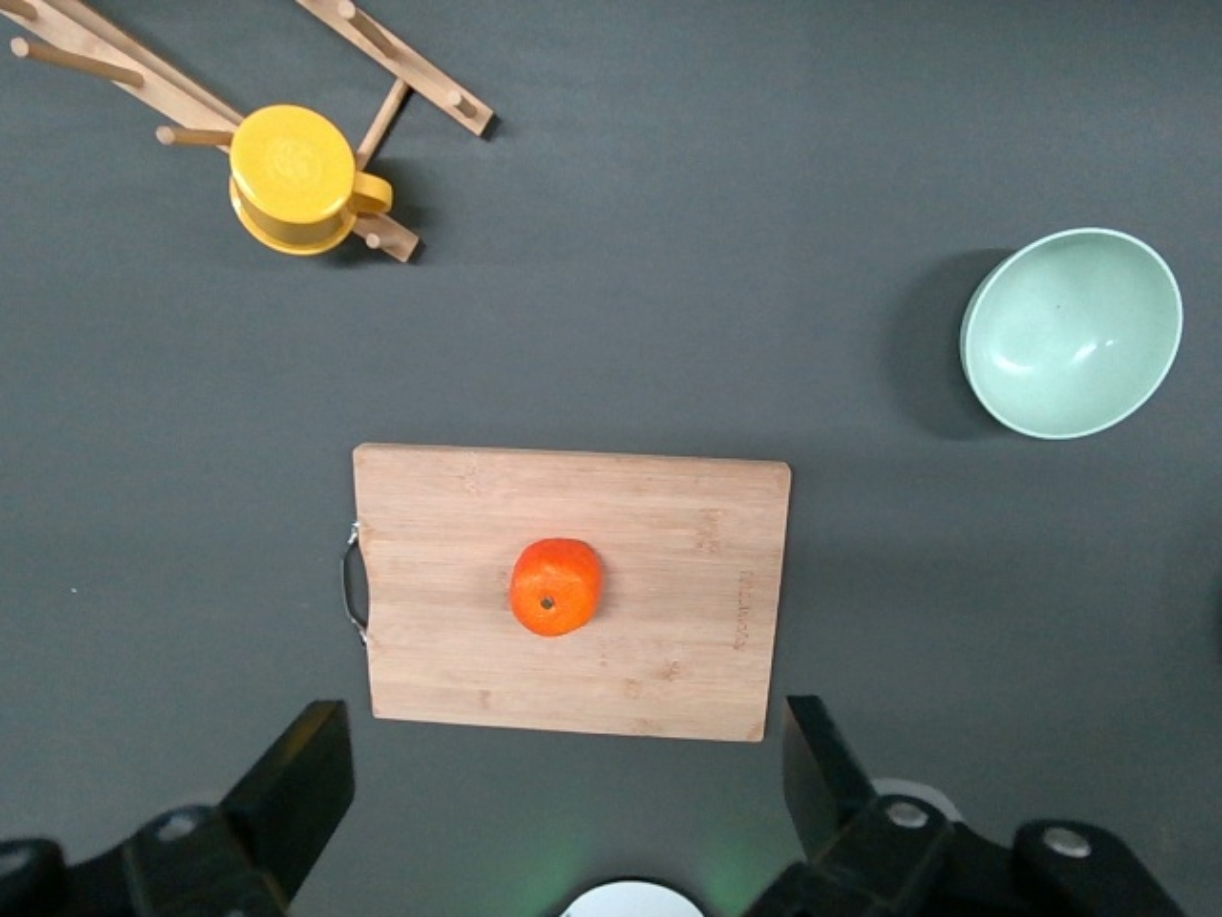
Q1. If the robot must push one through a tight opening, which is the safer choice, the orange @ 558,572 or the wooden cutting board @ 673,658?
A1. the orange

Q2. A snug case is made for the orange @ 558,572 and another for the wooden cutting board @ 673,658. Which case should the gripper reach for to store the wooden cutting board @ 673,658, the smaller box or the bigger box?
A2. the bigger box

